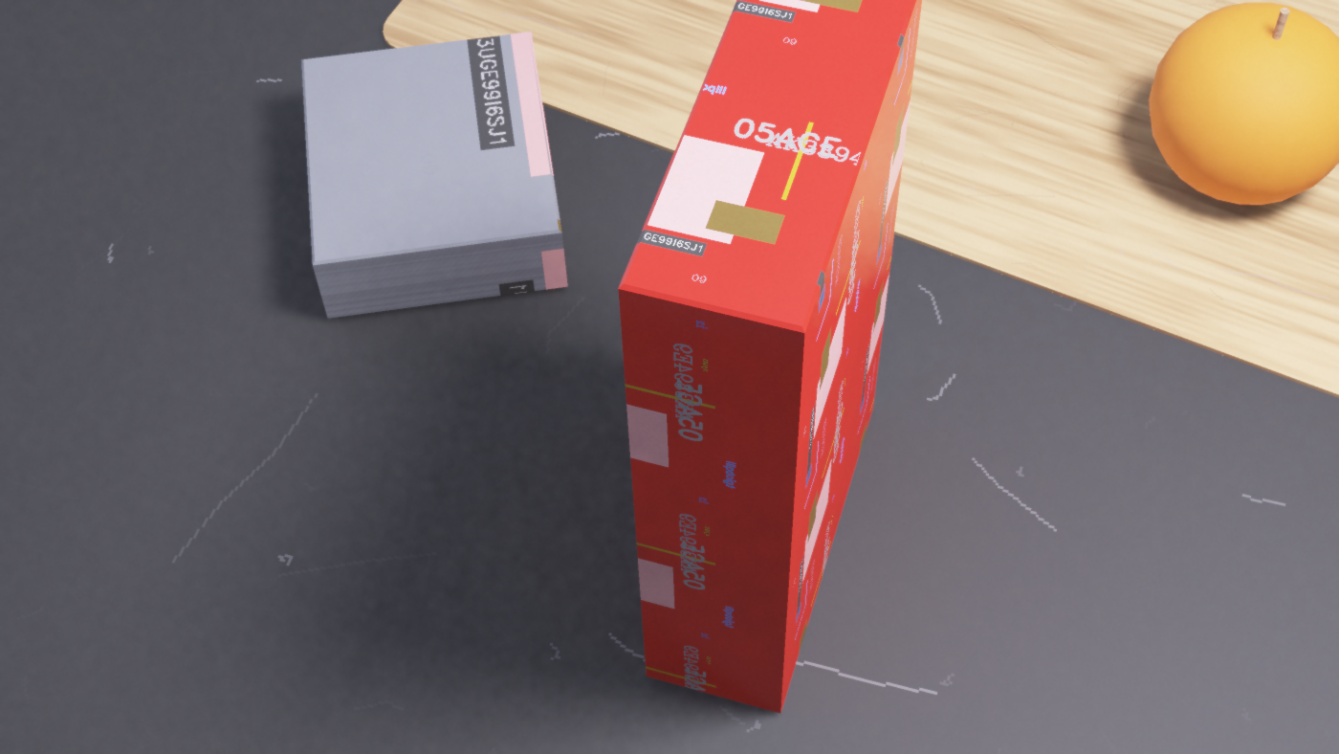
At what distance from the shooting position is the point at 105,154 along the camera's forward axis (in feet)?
1.962

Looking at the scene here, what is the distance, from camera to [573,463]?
0.529 metres

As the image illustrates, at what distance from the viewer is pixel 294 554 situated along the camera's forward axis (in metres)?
0.514

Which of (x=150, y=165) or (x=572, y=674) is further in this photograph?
(x=150, y=165)

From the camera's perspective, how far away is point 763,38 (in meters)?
0.389

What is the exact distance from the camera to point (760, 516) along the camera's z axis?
40.6 cm

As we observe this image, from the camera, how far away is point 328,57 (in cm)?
58.1

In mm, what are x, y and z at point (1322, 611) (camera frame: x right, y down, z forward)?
(172, 62, 497)

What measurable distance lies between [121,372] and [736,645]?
8.22 inches

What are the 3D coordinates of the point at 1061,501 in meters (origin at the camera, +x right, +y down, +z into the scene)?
(0.108, 0.034, 0.518)

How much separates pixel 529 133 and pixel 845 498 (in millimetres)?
146

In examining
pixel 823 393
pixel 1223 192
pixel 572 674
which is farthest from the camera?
pixel 1223 192

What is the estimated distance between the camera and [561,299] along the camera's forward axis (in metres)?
0.561

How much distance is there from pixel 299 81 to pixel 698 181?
283 millimetres

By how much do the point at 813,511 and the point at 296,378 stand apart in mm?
180

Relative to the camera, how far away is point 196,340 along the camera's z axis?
0.556 m

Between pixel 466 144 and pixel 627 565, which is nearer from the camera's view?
pixel 627 565

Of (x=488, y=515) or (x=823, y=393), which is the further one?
(x=488, y=515)

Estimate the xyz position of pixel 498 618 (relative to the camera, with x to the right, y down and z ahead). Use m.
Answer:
(-0.045, 0.064, 0.502)

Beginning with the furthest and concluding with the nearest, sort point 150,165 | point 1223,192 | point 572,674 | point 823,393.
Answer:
point 150,165
point 1223,192
point 572,674
point 823,393

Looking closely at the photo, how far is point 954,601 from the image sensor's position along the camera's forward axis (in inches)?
19.74

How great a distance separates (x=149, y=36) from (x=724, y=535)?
1.039 ft

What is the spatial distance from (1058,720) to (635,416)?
0.162 metres
